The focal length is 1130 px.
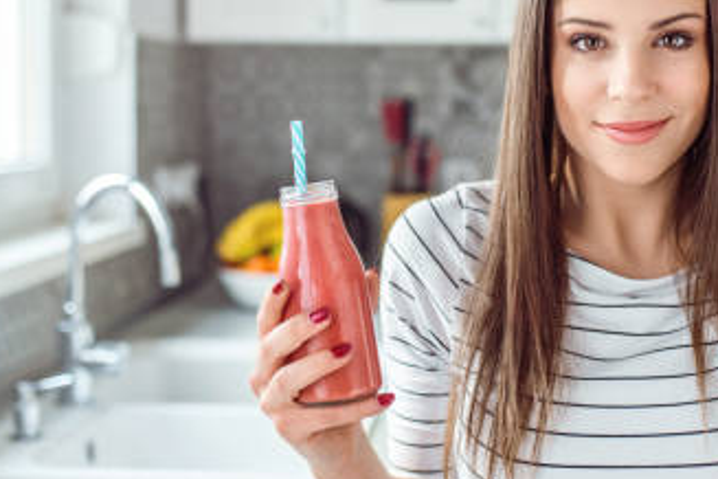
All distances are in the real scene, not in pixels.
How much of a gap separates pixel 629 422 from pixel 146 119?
62.2 inches

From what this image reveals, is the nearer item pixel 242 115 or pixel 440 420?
pixel 440 420

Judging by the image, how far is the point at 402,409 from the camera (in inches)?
43.8

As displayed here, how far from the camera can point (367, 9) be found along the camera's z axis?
245cm

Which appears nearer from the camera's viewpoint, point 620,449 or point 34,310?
point 620,449

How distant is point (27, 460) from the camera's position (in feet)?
4.92

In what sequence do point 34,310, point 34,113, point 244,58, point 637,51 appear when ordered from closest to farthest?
point 637,51 → point 34,310 → point 34,113 → point 244,58

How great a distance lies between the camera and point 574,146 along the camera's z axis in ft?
3.47

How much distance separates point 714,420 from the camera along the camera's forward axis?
1042mm

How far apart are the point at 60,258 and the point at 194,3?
848mm

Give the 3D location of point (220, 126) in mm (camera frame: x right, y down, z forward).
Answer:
(-342, -283, 2857)

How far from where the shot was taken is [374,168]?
2842 millimetres

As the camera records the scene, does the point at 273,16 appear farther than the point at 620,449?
Yes

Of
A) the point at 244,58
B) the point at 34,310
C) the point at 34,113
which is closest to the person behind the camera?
the point at 34,310

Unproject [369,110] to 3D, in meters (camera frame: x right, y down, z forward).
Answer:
(0.03, -0.32, 2.82)

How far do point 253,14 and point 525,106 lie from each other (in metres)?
1.53

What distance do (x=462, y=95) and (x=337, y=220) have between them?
6.44ft

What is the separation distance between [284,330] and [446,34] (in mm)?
1692

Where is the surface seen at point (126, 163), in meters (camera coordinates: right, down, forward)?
(-0.46, -0.15, 2.31)

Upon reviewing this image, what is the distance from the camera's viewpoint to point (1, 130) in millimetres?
2076

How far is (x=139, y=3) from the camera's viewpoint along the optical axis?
2.29 metres

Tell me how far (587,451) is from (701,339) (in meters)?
0.15

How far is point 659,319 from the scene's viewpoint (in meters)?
1.07
